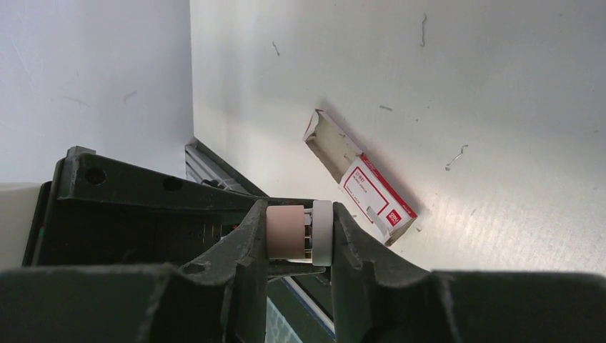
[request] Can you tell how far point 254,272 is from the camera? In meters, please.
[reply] The camera is 0.072 meters from point 254,272.
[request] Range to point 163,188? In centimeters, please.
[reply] I'd say 15.0 centimeters.
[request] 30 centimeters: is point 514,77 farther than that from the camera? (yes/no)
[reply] no
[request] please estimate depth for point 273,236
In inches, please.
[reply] The depth is 4.6 inches.
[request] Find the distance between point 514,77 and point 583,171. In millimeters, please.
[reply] Around 60 millimeters, point to point.
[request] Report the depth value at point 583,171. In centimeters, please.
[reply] About 15.0 centimeters from the camera.
